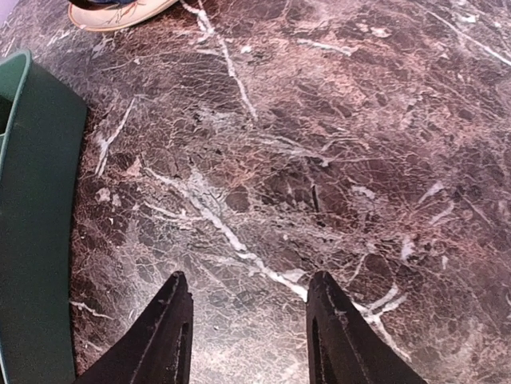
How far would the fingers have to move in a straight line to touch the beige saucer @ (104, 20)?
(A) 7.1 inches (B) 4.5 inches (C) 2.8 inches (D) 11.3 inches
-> D
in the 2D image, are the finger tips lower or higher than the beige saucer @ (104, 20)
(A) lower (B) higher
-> A
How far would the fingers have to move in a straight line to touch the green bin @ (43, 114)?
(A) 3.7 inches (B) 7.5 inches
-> B
